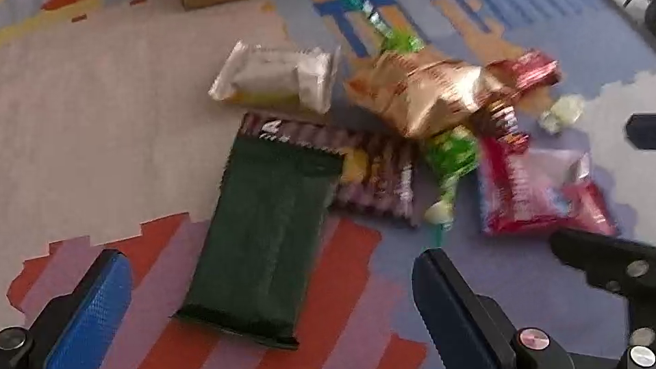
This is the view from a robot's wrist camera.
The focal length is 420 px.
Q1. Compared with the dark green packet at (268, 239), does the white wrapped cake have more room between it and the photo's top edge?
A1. no

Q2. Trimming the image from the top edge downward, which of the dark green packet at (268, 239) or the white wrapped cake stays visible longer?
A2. the dark green packet

